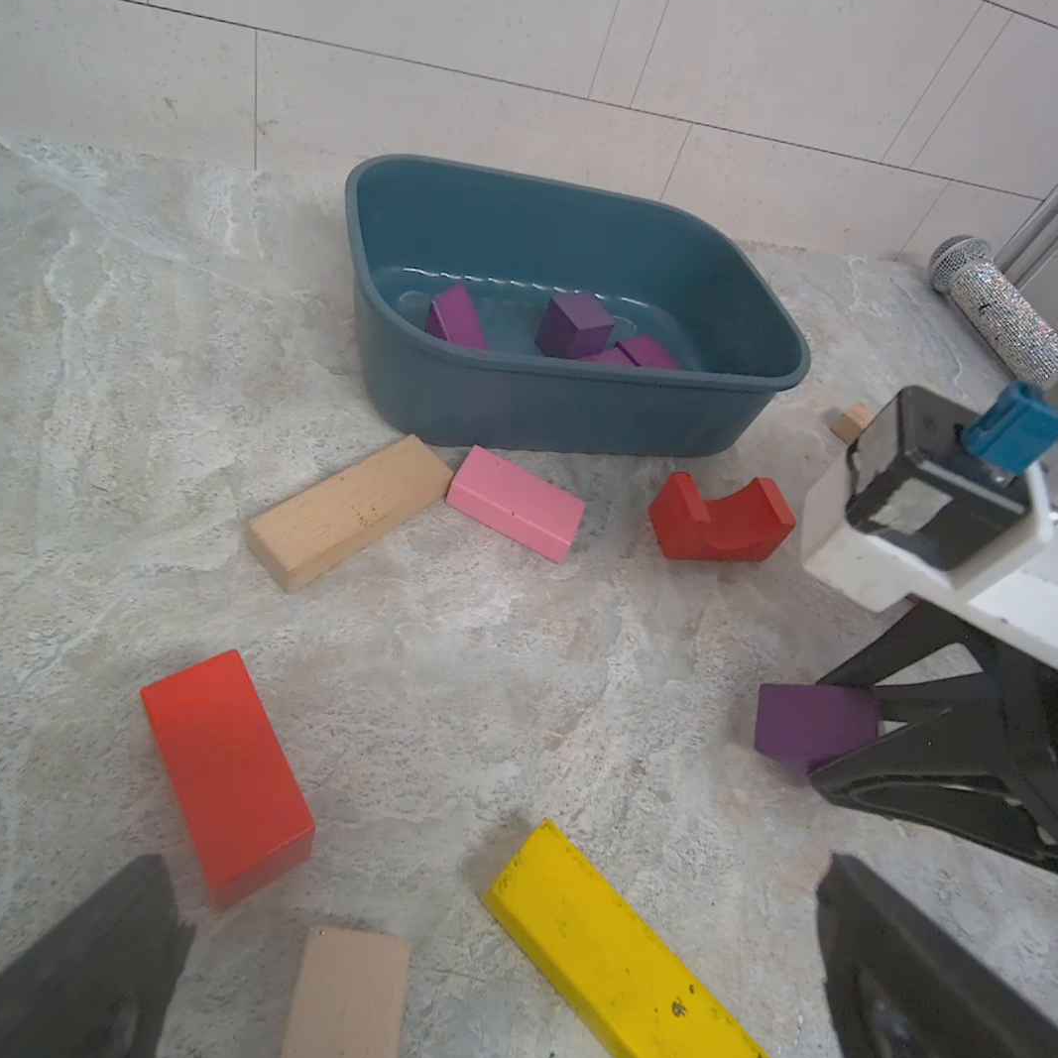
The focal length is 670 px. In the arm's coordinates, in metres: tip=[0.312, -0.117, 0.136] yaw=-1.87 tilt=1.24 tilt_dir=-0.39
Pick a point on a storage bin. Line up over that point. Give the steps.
Storage bin: pixel (503, 415)
Spot straight below the gripper: (392, 998)
Offset right in the picture ~ 0.028 m
Offset up in the picture ~ 0.222 m
Picture right, in the arm's axes = (cos(yaw), sin(yaw)) = (cos(-1.87), sin(-1.87)) = (-0.295, -0.956)
Picture up, in the arm's axes = (-sin(yaw), cos(yaw)) = (0.956, -0.295)
Move = offset right * picture right + offset up * picture up = 0.028 * (-0.295, -0.956) + 0.222 * (0.956, -0.295) = (0.204, -0.092) m
New position = tip + move = (0.312, -0.117) + (0.204, -0.092) = (0.516, -0.209) m
Length of the move = sqrt(0.204**2 + (-0.092)**2) = 0.224 m
Lined up before moving (within 0.02 m)? 0.224 >= 0.02, so no
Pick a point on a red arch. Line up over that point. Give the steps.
Red arch: pixel (721, 520)
Spot straight below the gripper: (392, 998)
Offset right in the picture ~ 0.141 m
Offset up in the picture ~ 0.186 m
Picture right, in the arm's axes = (cos(yaw), sin(yaw)) = (cos(-1.87), sin(-1.87)) = (-0.295, -0.956)
Picture up, in the arm's axes = (-sin(yaw), cos(yaw)) = (0.956, -0.295)
Move = offset right * picture right + offset up * picture up = 0.141 * (-0.295, -0.956) + 0.186 * (0.956, -0.295) = (0.136, -0.190) m
New position = tip + move = (0.312, -0.117) + (0.136, -0.190) = (0.448, -0.307) m
Length of the move = sqrt(0.136**2 + (-0.190)**2) = 0.234 m
Lined up before moving (within 0.02 m)? 0.234 >= 0.02, so no
